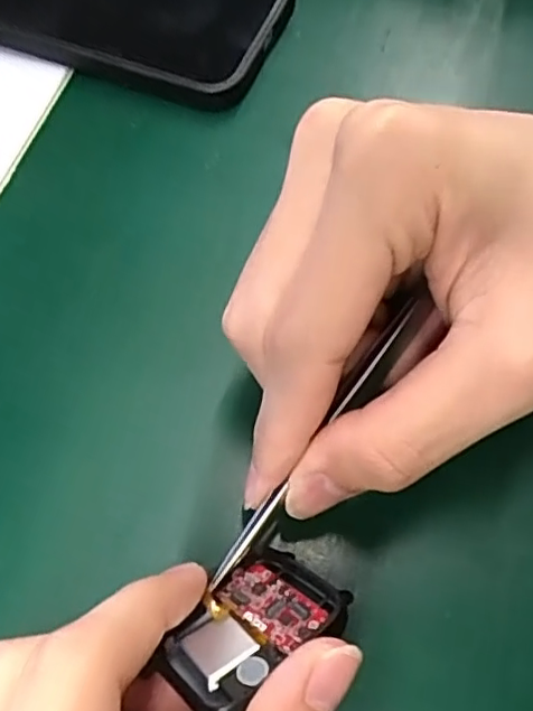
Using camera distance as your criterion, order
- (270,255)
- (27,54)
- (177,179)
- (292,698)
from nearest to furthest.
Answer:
(292,698) < (270,255) < (177,179) < (27,54)

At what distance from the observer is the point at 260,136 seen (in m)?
0.263

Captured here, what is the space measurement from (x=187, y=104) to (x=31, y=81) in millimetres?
71

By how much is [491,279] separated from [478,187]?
21mm

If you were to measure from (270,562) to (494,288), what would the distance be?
0.298 feet

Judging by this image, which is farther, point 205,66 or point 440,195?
point 205,66

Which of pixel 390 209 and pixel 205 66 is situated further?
pixel 205 66

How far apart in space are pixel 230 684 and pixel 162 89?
0.212 metres

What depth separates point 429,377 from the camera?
0.158 m

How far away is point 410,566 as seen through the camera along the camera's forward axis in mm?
188

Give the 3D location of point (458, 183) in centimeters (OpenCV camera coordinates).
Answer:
(4.1, -3.7, 14.8)

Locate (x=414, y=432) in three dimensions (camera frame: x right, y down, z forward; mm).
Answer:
(34, 18, 156)

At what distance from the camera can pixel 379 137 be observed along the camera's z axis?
0.479 feet

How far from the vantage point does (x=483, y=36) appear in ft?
0.948

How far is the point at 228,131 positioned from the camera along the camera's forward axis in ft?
0.853

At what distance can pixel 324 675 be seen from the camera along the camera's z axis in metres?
0.143

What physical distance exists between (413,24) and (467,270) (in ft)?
0.634

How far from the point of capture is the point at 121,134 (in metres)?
0.260

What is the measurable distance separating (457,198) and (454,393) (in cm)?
4.3

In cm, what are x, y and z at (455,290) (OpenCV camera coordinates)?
(4.4, -1.5, 16.1)

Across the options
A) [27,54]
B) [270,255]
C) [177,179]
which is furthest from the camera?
[27,54]

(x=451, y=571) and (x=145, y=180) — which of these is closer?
(x=451, y=571)

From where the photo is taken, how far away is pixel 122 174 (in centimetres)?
25.5
